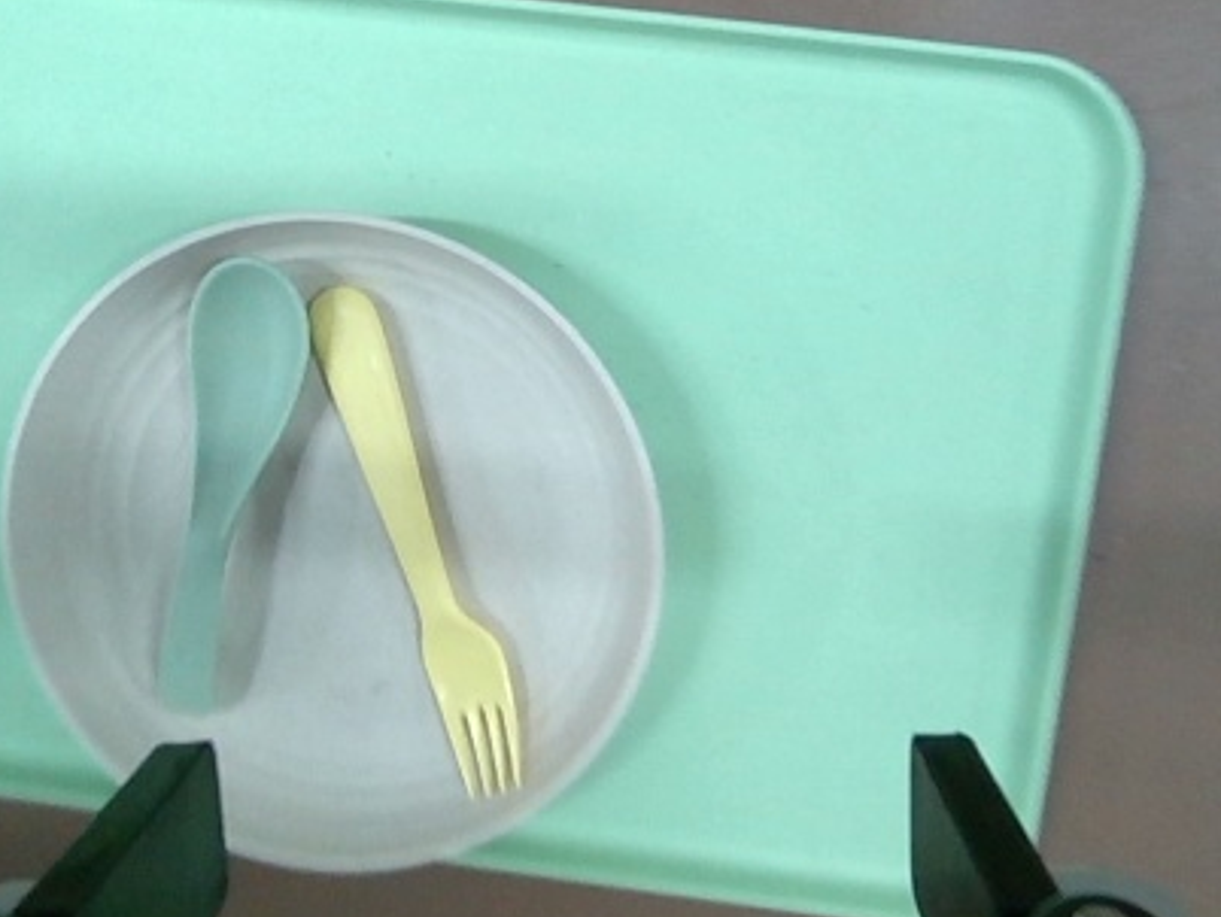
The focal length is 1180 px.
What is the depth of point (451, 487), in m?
0.357
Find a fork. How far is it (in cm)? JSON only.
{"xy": [466, 660], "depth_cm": 35.6}
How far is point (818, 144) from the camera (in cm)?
34.2
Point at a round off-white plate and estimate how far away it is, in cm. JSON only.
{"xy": [338, 766], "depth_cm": 36.9}
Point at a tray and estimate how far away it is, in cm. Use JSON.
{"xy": [836, 256], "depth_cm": 34.5}
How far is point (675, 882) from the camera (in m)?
0.370
